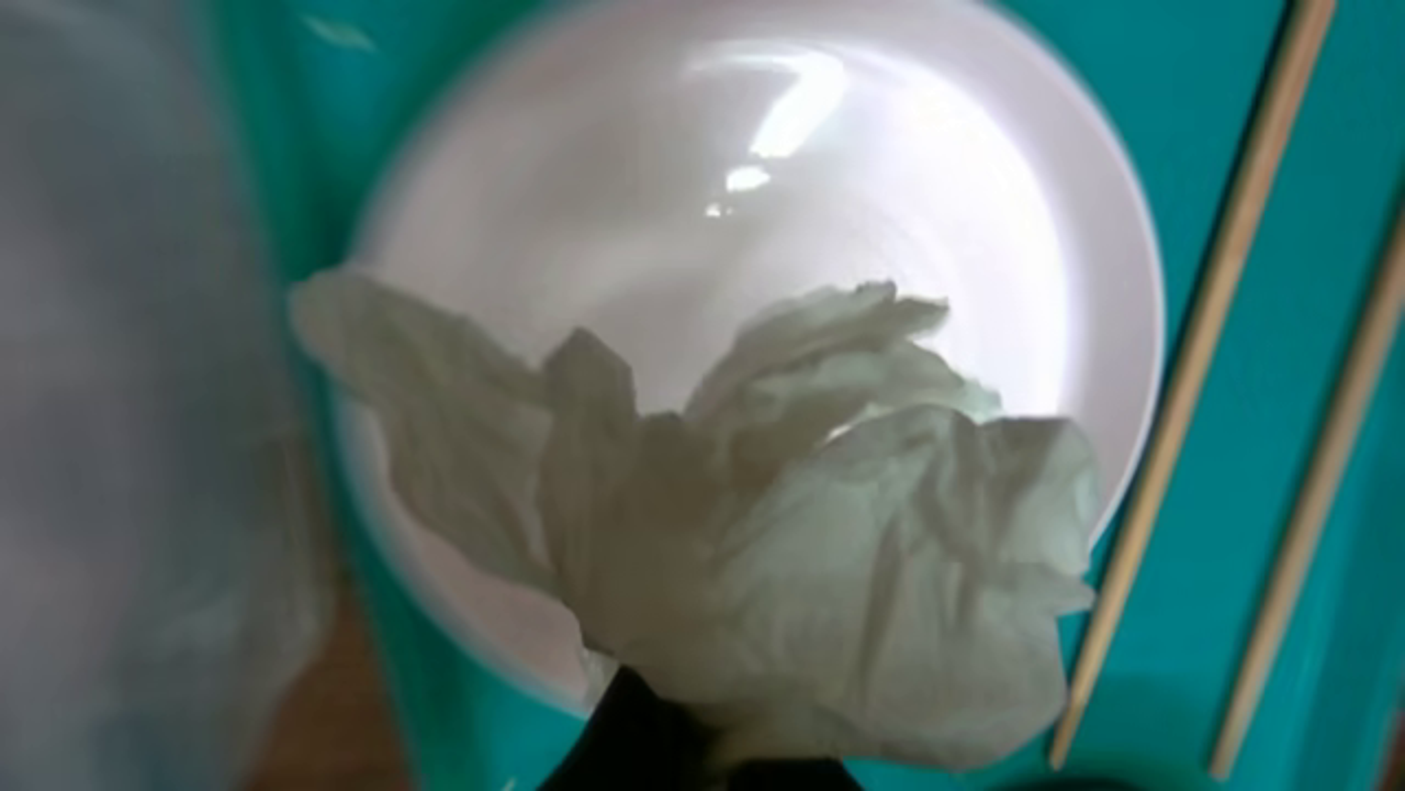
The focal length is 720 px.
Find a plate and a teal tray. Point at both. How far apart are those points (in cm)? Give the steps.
Plate: at (718, 154), depth ≈ 15.8 cm
Teal tray: at (339, 64), depth ≈ 14.7 cm
Offset in the image plane ≈ 8.1 cm
Depth offset = 15.8 − 14.7 = 1.1 cm
Total distance = √(offset in the image plane² + depth offset²) = √(8.1² + 1.1²) = 8.2 cm
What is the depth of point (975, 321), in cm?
17.7
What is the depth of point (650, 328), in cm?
17.1
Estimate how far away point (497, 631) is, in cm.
18.8
